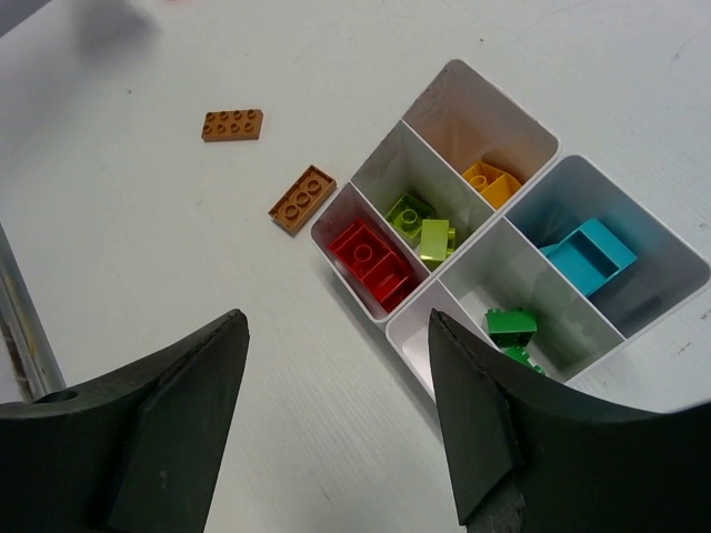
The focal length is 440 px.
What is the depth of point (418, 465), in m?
0.327
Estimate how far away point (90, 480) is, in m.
0.064
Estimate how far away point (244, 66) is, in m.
0.494
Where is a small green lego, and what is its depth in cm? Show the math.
Position in the image: (512, 328)
Opposite edges: (511, 310), (511, 347)
Span in the image = 347 - 310 = 37 px
True span ≈ 2.6 cm
Depth = focal length * true span / span in the image = 440 * 2.6 / 37 = 30.9 cm
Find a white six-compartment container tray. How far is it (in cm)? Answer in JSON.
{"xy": [462, 122], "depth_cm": 31.7}
